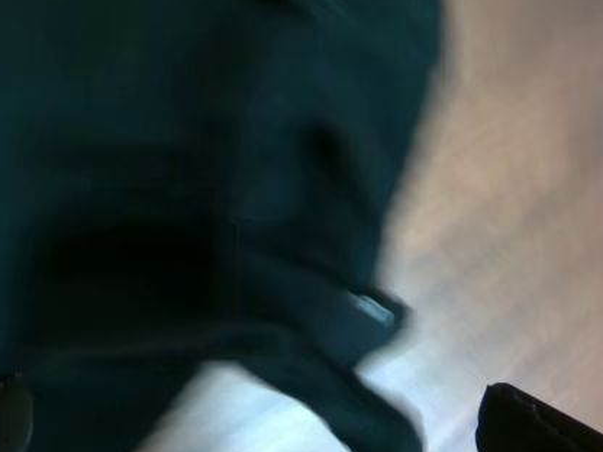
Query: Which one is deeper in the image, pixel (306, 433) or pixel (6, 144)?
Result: pixel (306, 433)
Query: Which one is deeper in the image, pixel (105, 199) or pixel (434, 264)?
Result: pixel (434, 264)
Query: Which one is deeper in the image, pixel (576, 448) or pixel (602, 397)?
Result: pixel (602, 397)
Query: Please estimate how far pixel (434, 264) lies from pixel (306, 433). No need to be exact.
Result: 5 inches
